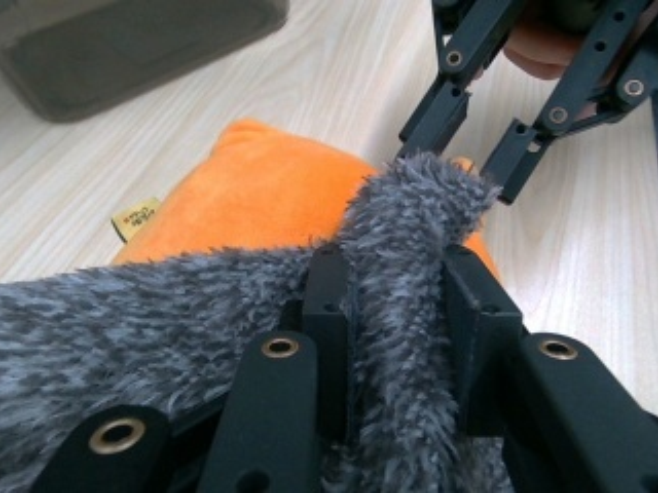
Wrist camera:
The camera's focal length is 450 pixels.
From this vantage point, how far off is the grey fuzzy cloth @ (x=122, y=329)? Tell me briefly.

It's roughly 9cm from the lens.

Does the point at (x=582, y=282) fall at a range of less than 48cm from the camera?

yes

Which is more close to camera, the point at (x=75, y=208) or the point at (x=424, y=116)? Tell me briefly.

The point at (x=424, y=116) is in front.

